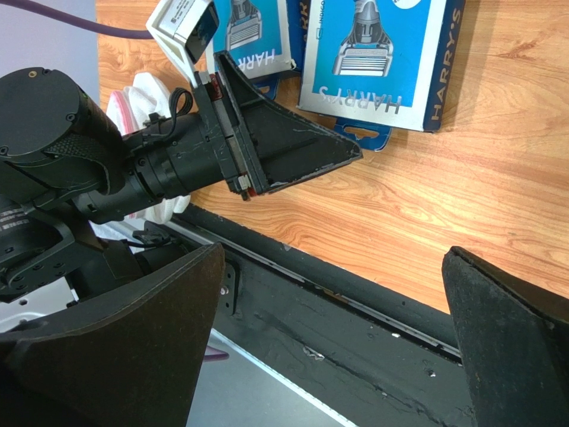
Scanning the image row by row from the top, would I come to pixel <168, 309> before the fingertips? no
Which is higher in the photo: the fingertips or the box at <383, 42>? the box at <383, 42>
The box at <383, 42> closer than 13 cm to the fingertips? no
